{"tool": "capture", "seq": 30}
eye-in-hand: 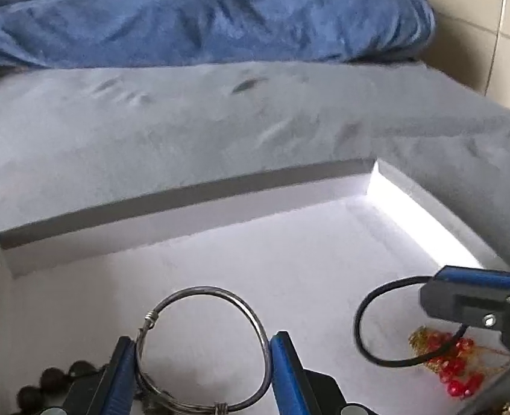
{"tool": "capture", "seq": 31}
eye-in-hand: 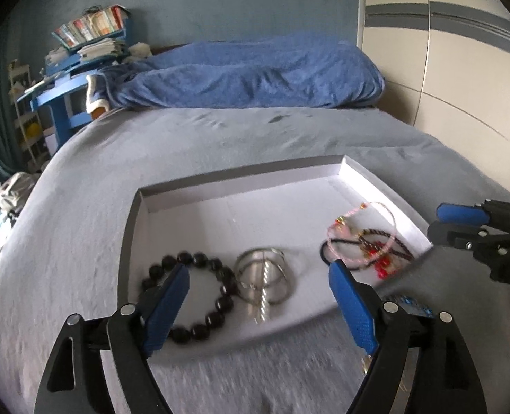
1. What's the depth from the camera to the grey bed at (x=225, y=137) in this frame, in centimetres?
44.7 centimetres
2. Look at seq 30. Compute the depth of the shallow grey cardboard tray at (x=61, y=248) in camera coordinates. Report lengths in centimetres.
20.9 centimetres
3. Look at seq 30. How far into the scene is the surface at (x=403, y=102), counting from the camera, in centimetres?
60.6 centimetres
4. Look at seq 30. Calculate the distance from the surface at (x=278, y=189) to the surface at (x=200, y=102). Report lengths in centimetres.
27.3 centimetres
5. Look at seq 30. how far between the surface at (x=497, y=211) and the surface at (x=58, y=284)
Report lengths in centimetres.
39.4 centimetres
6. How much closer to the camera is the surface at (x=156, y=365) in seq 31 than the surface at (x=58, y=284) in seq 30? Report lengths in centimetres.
9.0 centimetres
